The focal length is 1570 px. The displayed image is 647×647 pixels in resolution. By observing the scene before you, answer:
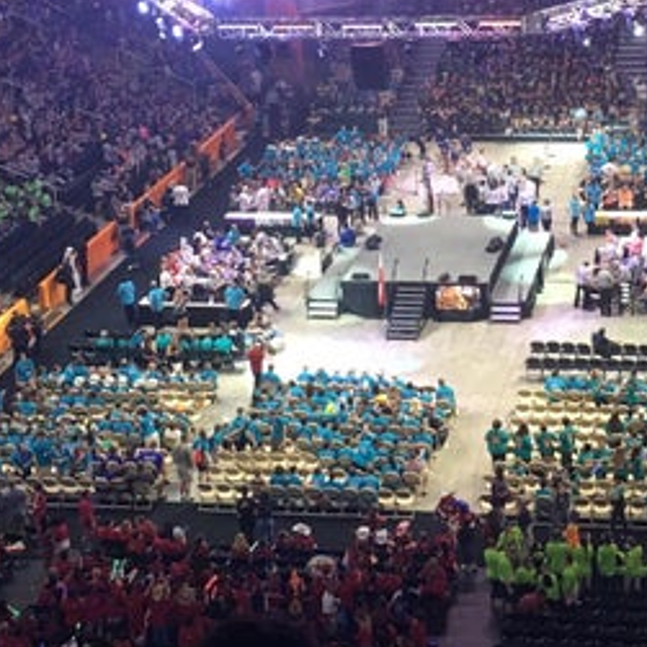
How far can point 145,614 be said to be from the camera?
17550 mm

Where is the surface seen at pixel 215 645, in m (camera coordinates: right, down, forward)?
(-0.17, 0.52, 2.65)

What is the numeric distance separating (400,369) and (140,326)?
5145 mm

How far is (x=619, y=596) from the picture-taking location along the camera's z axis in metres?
18.6

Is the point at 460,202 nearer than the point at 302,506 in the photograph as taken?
No

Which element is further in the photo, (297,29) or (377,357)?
(297,29)

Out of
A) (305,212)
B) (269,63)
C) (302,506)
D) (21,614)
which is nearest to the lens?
(21,614)

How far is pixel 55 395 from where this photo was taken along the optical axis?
25742mm

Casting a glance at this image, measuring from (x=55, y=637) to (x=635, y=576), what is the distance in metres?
6.65

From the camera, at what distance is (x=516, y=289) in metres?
29.0

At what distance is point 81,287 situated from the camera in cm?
3110

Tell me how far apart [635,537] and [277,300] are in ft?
38.5

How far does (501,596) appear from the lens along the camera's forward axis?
1887 cm

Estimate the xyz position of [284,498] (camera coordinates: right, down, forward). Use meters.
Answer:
(-0.52, 2.40, 22.17)

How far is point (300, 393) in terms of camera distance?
24883 millimetres

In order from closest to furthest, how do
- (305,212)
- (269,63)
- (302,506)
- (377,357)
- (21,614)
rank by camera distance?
(21,614) < (302,506) < (377,357) < (305,212) < (269,63)

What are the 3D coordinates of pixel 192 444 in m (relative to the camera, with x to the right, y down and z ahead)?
(-1.93, 1.77, 23.84)

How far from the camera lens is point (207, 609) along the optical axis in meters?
17.2

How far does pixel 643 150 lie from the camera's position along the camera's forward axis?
113 feet

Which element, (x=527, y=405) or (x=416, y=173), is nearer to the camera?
(x=527, y=405)

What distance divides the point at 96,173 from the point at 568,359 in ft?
42.5

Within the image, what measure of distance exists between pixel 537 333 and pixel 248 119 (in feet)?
46.8

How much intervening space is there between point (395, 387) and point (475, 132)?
15.4 m
